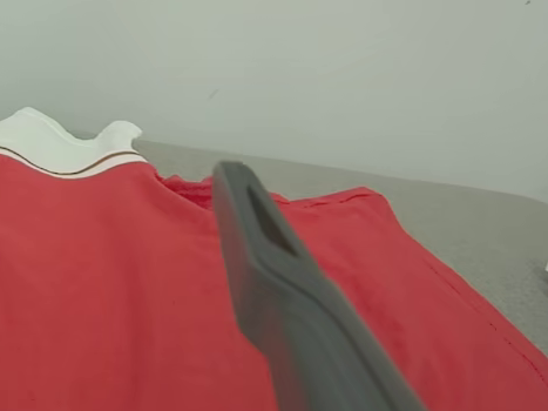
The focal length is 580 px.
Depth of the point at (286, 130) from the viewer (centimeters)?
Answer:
Looks like 75.0 centimeters.
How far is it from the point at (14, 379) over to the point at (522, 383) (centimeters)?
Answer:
It's about 28.2 centimeters.
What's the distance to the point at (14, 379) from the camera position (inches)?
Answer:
The depth is 8.9 inches.
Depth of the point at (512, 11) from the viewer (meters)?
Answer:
0.799 meters or so.
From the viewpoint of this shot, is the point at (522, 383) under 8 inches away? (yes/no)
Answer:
no
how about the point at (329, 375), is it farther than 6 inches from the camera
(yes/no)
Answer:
no
